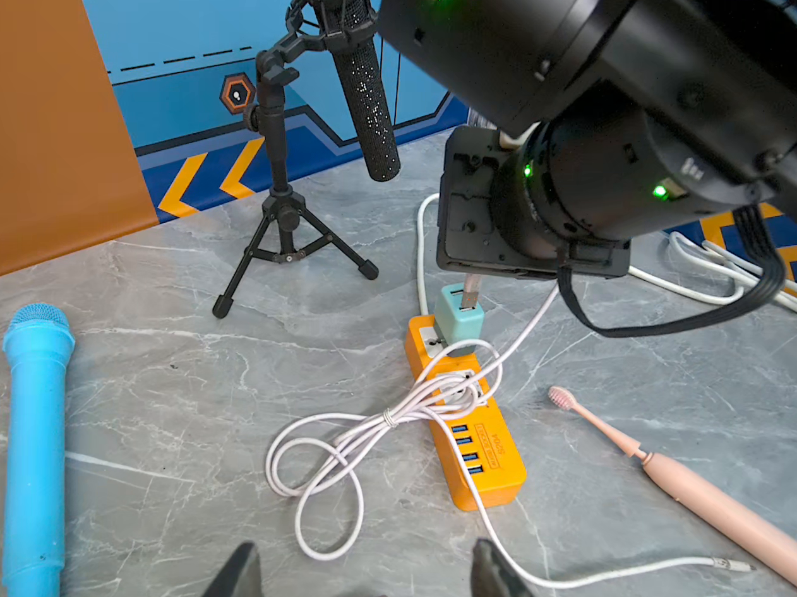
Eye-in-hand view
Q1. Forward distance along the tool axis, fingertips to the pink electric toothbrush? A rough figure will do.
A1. Approximately 5 in

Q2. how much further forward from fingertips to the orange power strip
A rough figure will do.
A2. Approximately 7 in

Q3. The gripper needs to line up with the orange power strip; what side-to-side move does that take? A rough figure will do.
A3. Right by 3 in

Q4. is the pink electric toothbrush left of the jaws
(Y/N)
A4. N

